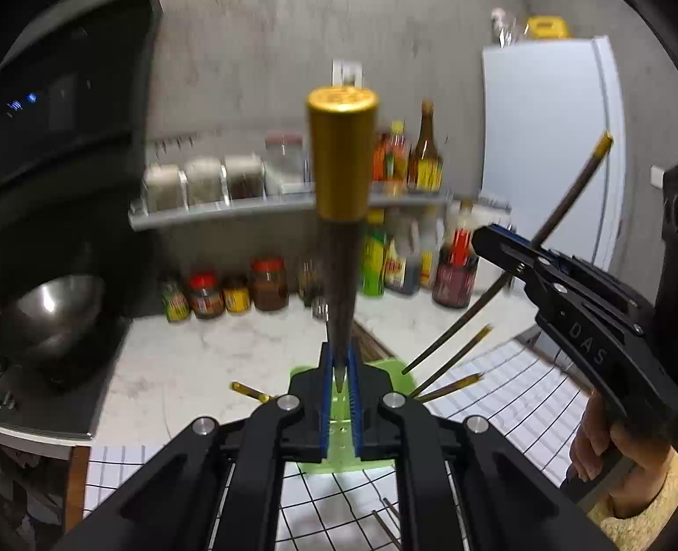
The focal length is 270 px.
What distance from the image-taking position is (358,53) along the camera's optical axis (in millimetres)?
565

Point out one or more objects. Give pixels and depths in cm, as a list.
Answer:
- desk [176,366]: 45.7 cm

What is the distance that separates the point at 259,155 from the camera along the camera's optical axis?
534mm

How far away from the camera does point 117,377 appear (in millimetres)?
393

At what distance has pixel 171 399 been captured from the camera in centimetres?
37.7

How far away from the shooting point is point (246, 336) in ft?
1.893

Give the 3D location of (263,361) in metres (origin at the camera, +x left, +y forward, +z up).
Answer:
(0.150, 0.501, -0.170)

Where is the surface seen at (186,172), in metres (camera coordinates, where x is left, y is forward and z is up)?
(0.311, 0.463, 0.214)

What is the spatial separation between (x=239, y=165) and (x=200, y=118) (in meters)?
0.188

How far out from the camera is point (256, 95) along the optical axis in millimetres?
531

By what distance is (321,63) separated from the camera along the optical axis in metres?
0.548

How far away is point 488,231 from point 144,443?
50.2 centimetres

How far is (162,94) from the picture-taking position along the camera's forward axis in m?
0.433

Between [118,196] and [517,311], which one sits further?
[517,311]

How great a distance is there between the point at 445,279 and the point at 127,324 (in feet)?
2.858

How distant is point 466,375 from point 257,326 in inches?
18.69

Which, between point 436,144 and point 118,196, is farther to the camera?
point 436,144

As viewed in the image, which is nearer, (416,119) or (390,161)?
(390,161)
